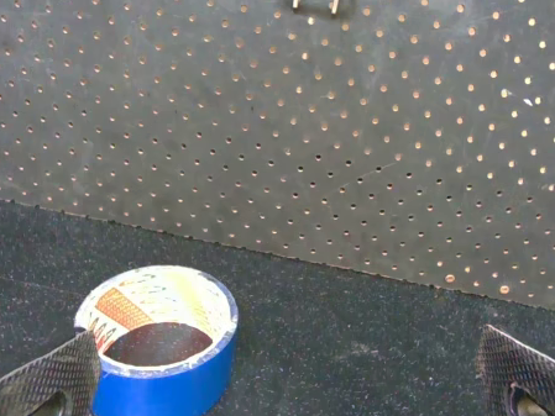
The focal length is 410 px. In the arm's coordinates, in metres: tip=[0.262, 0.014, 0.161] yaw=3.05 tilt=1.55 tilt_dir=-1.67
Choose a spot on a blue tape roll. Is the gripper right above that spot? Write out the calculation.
Blue tape roll: pixel (162, 343)
Where the gripper would land: below the image
Gap right in the image ~ -0.065 m
Gap up in the image ~ 0.126 m
Image right, in the arm's axes = (cos(yaw), sin(yaw)) = (cos(3.05), sin(3.05)) = (-0.996, 0.091)
Image up, in the arm's axes = (-sin(yaw), cos(yaw)) = (-0.091, -0.996)
Move = gap right * image right + gap up * image up = -0.065 * (-0.996, 0.091) + 0.126 * (-0.091, -0.996) = (0.053, -0.131) m
Target = tip + move = (0.262, 0.014) + (0.053, -0.131) = (0.315, -0.117) m
Length of the move = sqrt(0.053**2 + (-0.131)**2) = 0.141 m
Lined up (within 0.02 m)? 0.141 >= 0.02, so no
